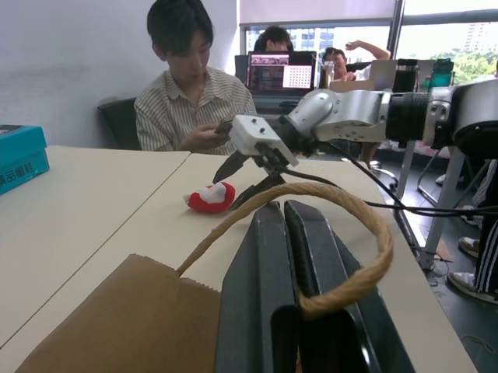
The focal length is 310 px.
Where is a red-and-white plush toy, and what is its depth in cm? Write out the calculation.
Pixel: (215, 198)
Edges: (189, 206), (235, 192)
Apparent size = √((235 − 189)² + (206 − 192)²) = 48 px
True size ≈ 7.8 cm
Depth = focal length × true size ÷ apparent size = 310 × 7.8 ÷ 48 = 50.4 cm
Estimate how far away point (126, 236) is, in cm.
44.5
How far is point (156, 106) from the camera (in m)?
0.929
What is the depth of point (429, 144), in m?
0.341
